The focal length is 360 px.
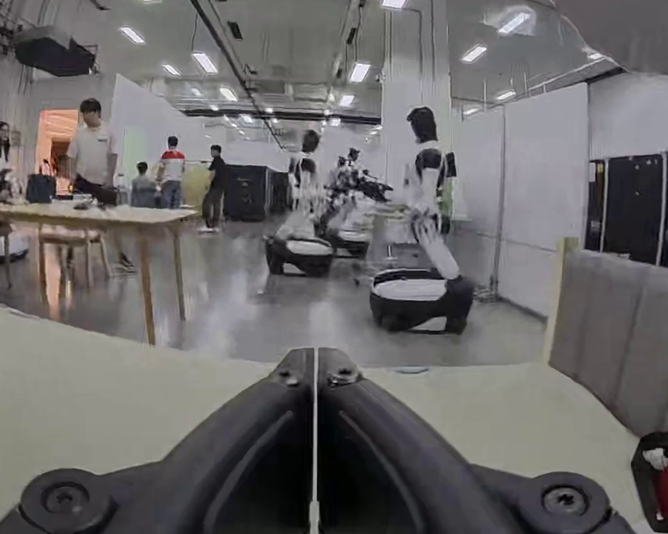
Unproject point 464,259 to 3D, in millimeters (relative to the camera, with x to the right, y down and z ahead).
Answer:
(1378, -42, 3683)

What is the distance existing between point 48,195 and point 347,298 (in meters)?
2.532

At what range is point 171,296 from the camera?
2904mm

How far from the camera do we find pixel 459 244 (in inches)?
149.67

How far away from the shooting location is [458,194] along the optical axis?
11.124 feet

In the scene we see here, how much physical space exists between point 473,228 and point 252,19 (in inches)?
276.41

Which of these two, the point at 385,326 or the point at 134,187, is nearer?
the point at 385,326

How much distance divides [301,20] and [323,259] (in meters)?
6.256

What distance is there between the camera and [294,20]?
22.465 feet

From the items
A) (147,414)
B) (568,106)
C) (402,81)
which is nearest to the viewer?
(147,414)

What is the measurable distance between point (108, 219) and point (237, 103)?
23.434 feet

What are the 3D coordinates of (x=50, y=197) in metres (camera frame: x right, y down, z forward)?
(-1.987, -0.398, 1.996)

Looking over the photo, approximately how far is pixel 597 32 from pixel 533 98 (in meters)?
1.916

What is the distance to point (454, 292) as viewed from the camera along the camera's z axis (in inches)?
92.32

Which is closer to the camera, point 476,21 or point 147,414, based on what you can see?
point 147,414

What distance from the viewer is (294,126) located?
25.961 ft

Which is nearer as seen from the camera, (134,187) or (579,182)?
(579,182)

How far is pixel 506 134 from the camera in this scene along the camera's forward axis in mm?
2855

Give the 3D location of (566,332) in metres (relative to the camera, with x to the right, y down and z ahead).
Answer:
(0.642, 0.208, 0.877)

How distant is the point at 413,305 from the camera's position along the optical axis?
2336mm

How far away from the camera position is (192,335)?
2.174 meters

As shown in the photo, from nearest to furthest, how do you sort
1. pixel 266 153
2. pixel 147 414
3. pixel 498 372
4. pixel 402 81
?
pixel 147 414 < pixel 498 372 < pixel 402 81 < pixel 266 153

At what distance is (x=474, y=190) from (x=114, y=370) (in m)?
3.482
